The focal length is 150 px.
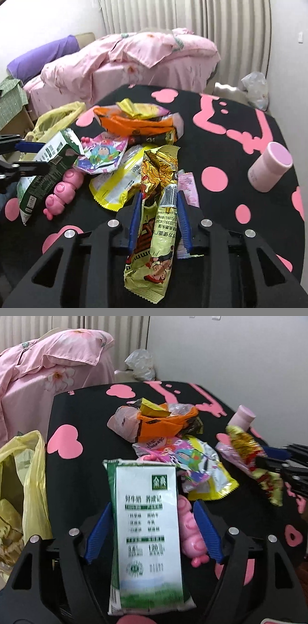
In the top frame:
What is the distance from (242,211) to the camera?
0.536 feet

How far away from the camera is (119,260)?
5.15 inches

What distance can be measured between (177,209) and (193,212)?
0.02 meters

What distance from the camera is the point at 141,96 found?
0.39 meters

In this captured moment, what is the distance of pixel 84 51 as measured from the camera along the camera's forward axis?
55.5 centimetres

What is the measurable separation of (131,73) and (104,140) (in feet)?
1.30

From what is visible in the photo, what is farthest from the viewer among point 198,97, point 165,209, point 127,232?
point 198,97

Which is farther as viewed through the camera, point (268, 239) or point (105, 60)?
point (105, 60)

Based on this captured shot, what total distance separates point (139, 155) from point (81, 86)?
0.59m

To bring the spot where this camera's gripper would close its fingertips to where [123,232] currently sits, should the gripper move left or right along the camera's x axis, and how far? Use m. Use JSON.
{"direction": "left", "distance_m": 0.023}

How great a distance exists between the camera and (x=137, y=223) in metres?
0.08

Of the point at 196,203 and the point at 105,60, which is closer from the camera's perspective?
the point at 196,203

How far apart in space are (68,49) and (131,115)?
2323 millimetres

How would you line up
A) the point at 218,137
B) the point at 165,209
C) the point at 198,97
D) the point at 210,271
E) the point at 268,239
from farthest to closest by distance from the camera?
the point at 198,97 → the point at 218,137 → the point at 268,239 → the point at 165,209 → the point at 210,271

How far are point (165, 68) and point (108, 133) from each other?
35.5cm

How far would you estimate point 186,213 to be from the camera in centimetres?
8.7

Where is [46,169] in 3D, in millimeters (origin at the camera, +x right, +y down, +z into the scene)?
(-137, 18, 150)

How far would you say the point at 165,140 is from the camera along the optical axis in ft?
0.72

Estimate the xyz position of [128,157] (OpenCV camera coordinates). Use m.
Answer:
(-0.037, 0.005, 0.209)

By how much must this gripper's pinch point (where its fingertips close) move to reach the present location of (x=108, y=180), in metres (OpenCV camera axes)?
(-0.065, -0.007, 0.056)

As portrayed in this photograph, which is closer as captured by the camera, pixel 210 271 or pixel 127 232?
pixel 210 271

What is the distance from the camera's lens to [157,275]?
0.08 m

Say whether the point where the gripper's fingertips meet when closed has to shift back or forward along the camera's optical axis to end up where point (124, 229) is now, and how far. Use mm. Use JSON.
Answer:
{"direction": "back", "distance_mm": 54}

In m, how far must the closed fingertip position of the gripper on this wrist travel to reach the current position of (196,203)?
0.07

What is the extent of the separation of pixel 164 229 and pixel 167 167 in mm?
55

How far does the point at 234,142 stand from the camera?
25.8cm

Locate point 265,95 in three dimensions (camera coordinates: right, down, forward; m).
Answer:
(1.255, -0.688, 1.208)
